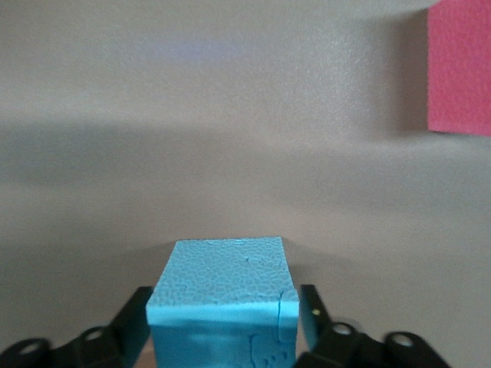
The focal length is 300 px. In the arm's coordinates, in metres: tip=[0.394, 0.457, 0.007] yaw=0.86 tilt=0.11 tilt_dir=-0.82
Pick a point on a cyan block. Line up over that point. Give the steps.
Cyan block: pixel (222, 307)
Spot straight below the gripper: (227, 293)
Offset right in the picture ≈ 0.002 m
Offset up in the picture ≈ 0.025 m (as if seen from straight overhead; perspective puts the point's pixel below the landing spot)
Picture right, in the arm's axes = (cos(yaw), sin(yaw)) = (cos(0.86), sin(0.86)) = (0.652, 0.758)
Picture up, in the arm's axes = (-sin(yaw), cos(yaw)) = (-0.758, 0.652)
Move = offset right × picture right + offset up × picture up = 0.002 × (0.652, 0.758) + 0.025 × (-0.758, 0.652) = (-0.018, 0.018) m
Target = tip + move = (0.394, 0.457) + (-0.018, 0.018) = (0.376, 0.475) m
Length of the move = √((-0.018)² + 0.018²) = 0.025 m
Already lined up (within 0.02 m)? 0.025 ≥ 0.02, so no
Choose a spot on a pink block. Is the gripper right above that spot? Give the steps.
Pink block: pixel (459, 23)
Spot straight below the gripper: (227, 293)
Offset right in the picture ≈ 0.102 m
Offset up in the picture ≈ 0.133 m
Picture right, in the arm's axes = (cos(yaw), sin(yaw)) = (cos(0.86), sin(0.86)) = (0.652, 0.758)
Picture up, in the arm's axes = (-sin(yaw), cos(yaw)) = (-0.758, 0.652)
Move = offset right × picture right + offset up × picture up = 0.102 × (0.652, 0.758) + 0.133 × (-0.758, 0.652) = (-0.034, 0.164) m
Target = tip + move = (0.394, 0.457) + (-0.034, 0.164) = (0.360, 0.621) m
Length of the move = √((-0.034)² + 0.164²) = 0.167 m
Lined up (within 0.02 m)? 0.167 ≥ 0.02, so no
